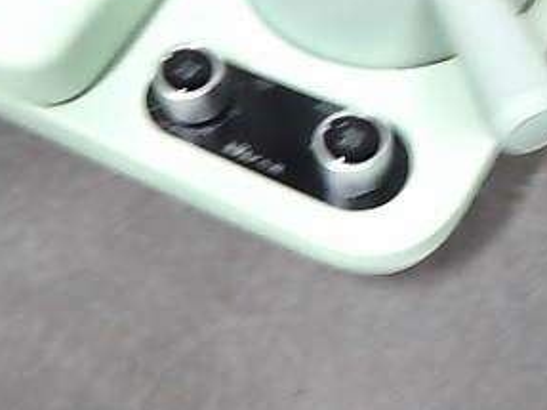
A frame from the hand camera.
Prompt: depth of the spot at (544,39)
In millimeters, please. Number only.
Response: 413

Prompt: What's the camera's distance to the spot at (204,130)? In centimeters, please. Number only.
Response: 40.4

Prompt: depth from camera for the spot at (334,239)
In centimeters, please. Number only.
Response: 37.2

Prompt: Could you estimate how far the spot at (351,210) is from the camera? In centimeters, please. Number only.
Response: 37.6

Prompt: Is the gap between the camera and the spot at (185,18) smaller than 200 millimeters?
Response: Nope

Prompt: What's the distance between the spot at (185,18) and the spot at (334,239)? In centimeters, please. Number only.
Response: 14.7

